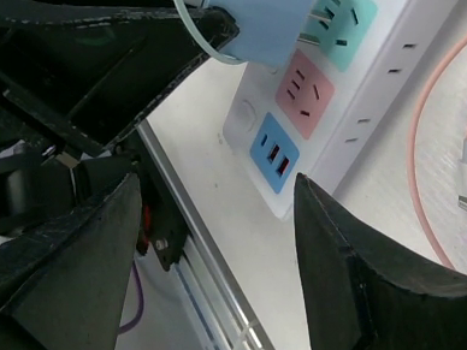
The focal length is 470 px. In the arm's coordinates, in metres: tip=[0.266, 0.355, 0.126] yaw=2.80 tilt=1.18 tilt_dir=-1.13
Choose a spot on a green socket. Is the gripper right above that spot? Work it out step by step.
Green socket: at (343, 22)
Where the gripper would land: (442, 149)
Gap right in the picture ≈ -0.030 m
Gap up in the picture ≈ 0.054 m
Picture right, in the arm's axes = (cos(yaw), sin(yaw)) = (cos(2.80), sin(2.80)) = (-0.942, 0.335)
Picture up, in the arm's axes = (-sin(yaw), cos(yaw)) = (-0.335, -0.942)
Move = gap right × picture right + gap up × picture up = -0.030 × (-0.942, 0.335) + 0.054 × (-0.335, -0.942) = (0.010, -0.061) m
Target = tip + move = (0.266, 0.355) + (0.010, -0.061) = (0.276, 0.294) m
Distance to move = √(0.010² + (-0.061)²) = 0.062 m
Lined up (within 0.02 m)? 0.062 ≥ 0.02, so no
